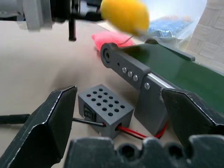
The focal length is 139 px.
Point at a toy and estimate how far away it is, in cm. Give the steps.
Location: (125, 15)
Edges: (102, 17), (149, 17)
Size in pixels = 149 - 102 = 47 px
Actual size: about 6.9 cm
Depth = focal length * actual size / size in pixels = 139 * 6.9 / 47 = 20.4 cm
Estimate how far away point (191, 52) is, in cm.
34.4
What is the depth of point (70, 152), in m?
0.046
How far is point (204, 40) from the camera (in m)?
0.313
